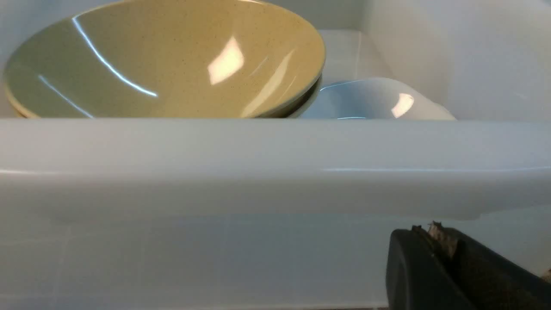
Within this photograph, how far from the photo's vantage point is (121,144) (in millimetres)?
143

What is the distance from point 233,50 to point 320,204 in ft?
0.832

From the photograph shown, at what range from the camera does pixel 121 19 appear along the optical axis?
33.4 centimetres

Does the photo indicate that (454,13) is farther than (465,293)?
Yes

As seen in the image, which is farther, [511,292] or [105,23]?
[105,23]

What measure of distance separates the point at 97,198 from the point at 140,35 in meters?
0.245

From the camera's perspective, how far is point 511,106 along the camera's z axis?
0.285m

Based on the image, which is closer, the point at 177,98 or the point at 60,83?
the point at 60,83

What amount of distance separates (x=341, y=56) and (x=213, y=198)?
17.11 inches

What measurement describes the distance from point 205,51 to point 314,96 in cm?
14.5

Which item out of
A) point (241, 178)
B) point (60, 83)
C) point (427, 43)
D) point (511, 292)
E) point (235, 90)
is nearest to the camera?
point (511, 292)

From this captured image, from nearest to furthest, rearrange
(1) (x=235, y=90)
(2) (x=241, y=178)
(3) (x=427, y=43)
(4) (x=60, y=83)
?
(2) (x=241, y=178) → (4) (x=60, y=83) → (1) (x=235, y=90) → (3) (x=427, y=43)

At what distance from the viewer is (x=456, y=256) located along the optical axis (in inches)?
3.87

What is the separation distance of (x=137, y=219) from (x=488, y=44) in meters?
0.298

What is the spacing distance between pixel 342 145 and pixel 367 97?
0.771 feet

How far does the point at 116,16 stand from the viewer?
1.086ft

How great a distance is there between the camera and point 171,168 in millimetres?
138

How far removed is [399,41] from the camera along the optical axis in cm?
48.3

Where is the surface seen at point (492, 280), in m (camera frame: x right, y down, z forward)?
(0.048, 0.027, 0.088)

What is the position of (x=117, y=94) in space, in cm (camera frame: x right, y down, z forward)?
(-13.3, -5.4, 32.5)

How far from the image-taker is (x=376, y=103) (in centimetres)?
36.7

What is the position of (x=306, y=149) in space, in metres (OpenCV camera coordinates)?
(0.011, -0.004, 0.146)

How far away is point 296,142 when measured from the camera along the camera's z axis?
0.486ft
